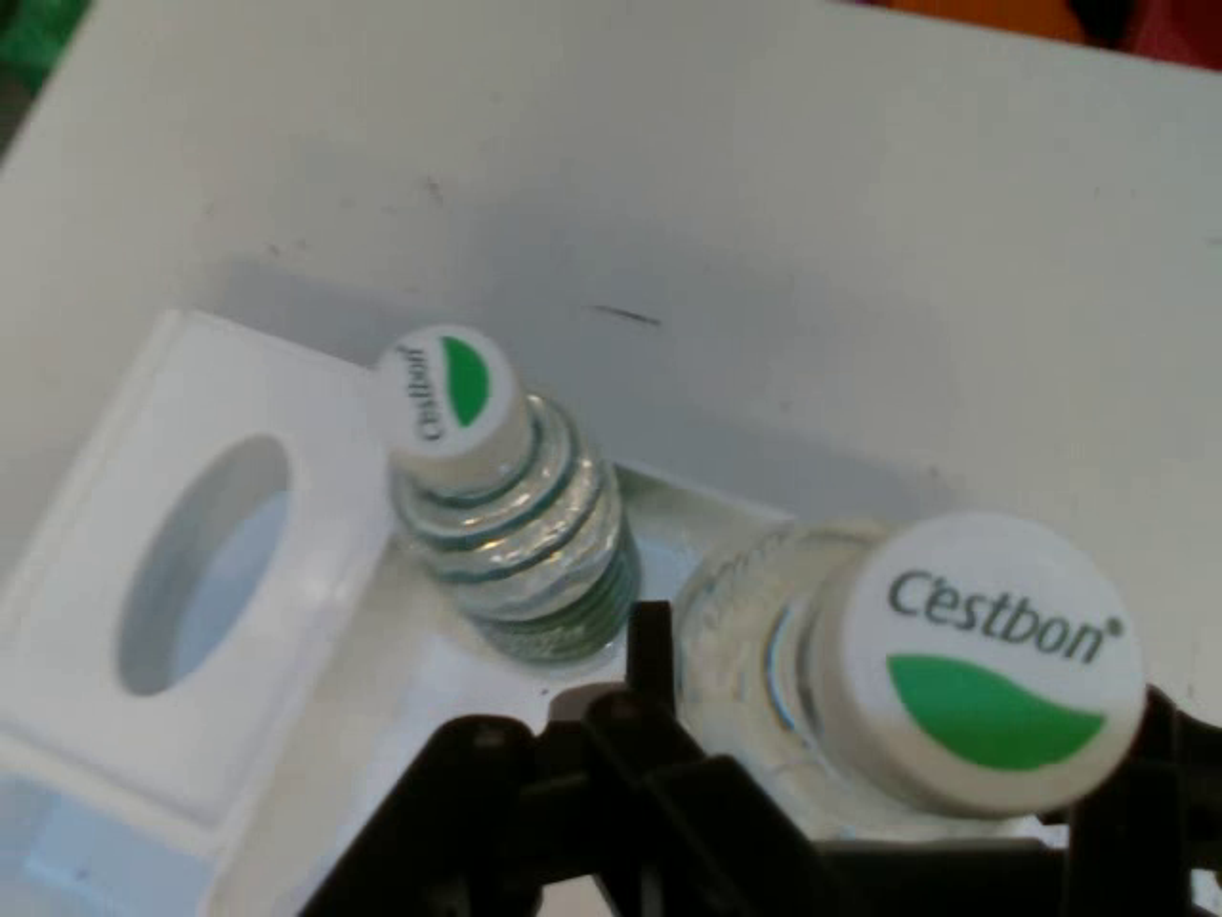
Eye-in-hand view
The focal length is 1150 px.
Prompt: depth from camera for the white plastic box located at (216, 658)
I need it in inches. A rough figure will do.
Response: 14

